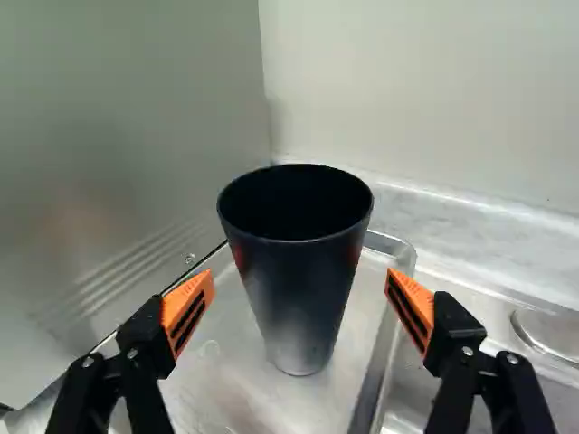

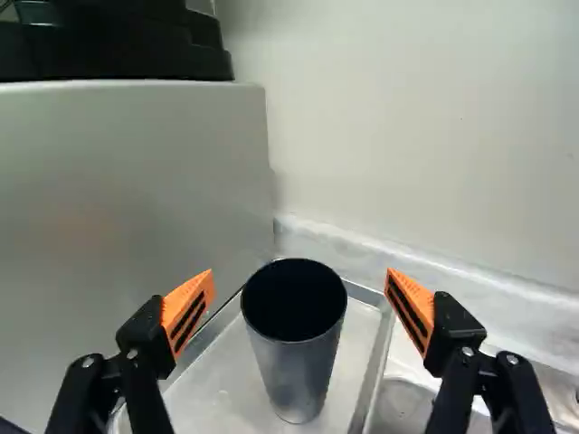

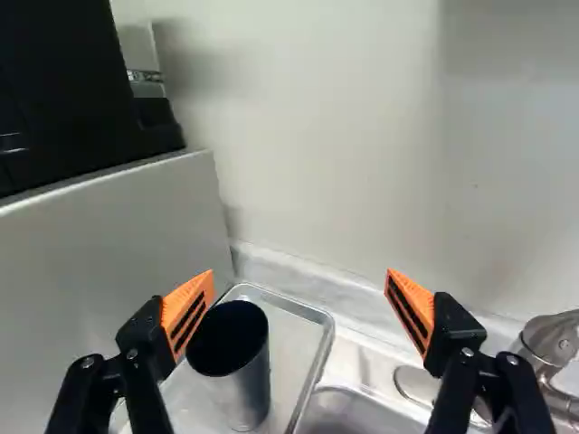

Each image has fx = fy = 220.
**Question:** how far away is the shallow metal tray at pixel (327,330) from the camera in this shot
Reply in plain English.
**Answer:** The shallow metal tray at pixel (327,330) lies at roughly 40.3 centimetres from the camera.

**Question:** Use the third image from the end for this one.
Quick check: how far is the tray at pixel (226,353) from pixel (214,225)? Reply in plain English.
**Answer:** Measured point to point, the tray at pixel (226,353) and pixel (214,225) are 14.8 centimetres apart.

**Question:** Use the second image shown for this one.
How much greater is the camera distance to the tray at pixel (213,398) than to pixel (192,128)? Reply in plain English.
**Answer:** The depth offset of the tray at pixel (213,398) relative to pixel (192,128) is 4.2 centimetres.

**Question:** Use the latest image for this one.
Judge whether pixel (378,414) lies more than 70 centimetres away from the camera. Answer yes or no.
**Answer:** no

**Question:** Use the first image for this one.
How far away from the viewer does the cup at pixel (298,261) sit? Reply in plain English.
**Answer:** The distance between the camera and the cup at pixel (298,261) comes out to 9.9 centimetres.

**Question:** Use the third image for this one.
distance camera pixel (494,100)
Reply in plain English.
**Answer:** Pixel (494,100) sits 23.7 centimetres from the camera.

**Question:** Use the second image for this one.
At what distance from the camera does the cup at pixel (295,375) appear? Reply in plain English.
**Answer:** The cup at pixel (295,375) lies at roughly 17.1 centimetres from the camera.

